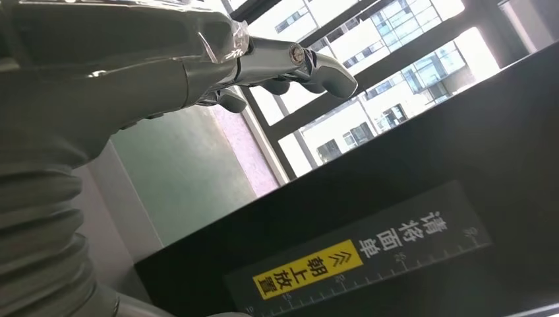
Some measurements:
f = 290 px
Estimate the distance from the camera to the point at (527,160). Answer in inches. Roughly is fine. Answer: About 7 inches.
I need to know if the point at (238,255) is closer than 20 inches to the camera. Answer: Yes.
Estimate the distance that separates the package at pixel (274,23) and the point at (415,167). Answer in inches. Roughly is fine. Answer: The camera can't see the package from here.
